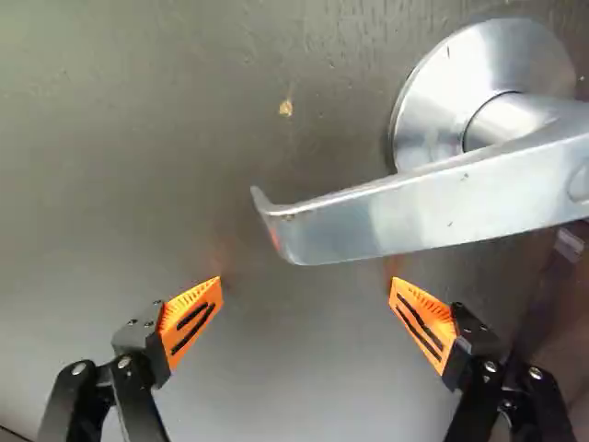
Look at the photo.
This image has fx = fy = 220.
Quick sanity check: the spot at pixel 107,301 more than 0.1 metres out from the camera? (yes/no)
yes
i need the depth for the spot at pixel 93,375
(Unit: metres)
0.095
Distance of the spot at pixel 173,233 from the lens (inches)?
8.7
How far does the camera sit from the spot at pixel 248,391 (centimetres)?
29.6
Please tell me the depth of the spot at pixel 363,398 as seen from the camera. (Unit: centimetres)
30.6
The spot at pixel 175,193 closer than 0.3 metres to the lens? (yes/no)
yes
